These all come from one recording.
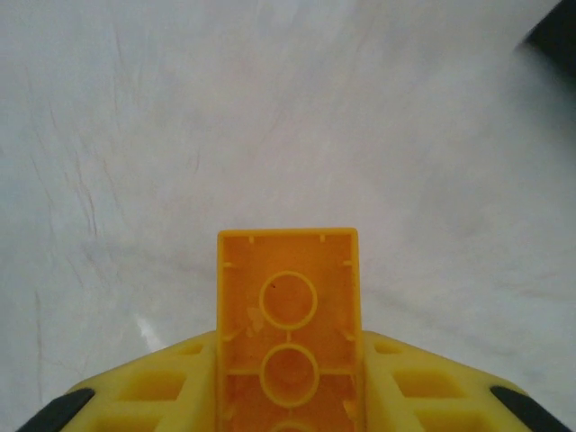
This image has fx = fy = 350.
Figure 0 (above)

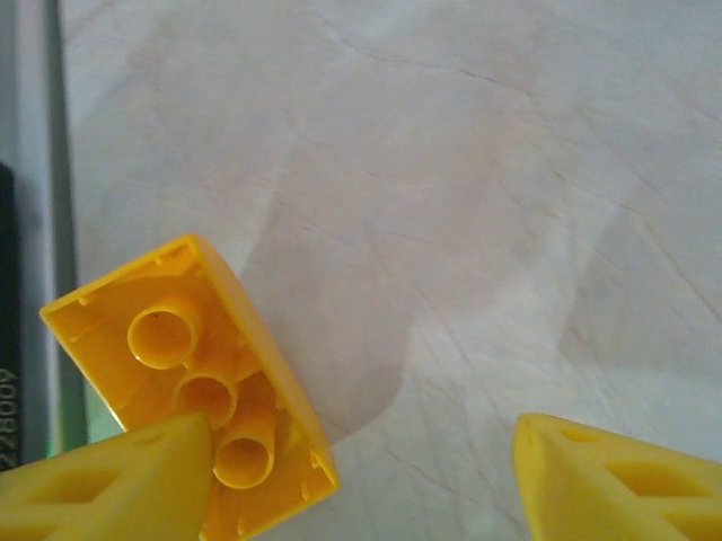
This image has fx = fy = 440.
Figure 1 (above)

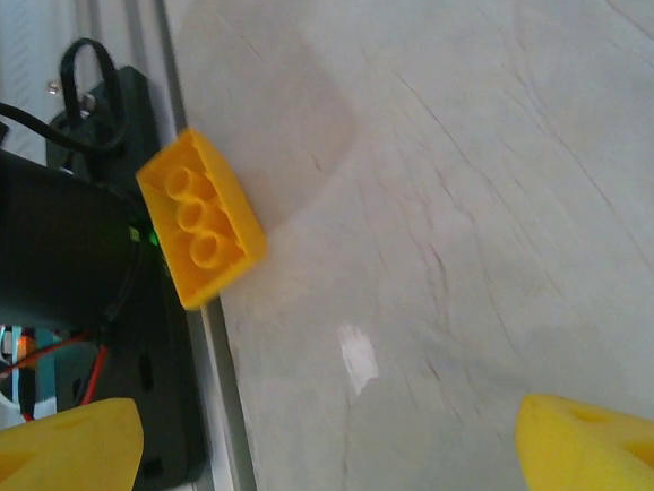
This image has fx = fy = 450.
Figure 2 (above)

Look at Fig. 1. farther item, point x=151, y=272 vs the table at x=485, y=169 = the table at x=485, y=169
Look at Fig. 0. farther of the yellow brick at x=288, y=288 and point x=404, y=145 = point x=404, y=145
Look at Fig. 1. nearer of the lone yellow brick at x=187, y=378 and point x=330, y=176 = the lone yellow brick at x=187, y=378
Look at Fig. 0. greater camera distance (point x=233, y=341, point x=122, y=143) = point x=122, y=143
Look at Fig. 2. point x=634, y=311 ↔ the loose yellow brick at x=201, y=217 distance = 5 inches
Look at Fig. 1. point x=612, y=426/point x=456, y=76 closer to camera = point x=612, y=426
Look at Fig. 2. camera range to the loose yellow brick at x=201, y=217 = 6 inches
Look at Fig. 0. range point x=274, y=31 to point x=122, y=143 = 4 inches
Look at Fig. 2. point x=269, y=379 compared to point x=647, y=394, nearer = point x=647, y=394
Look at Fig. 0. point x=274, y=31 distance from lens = 7 inches
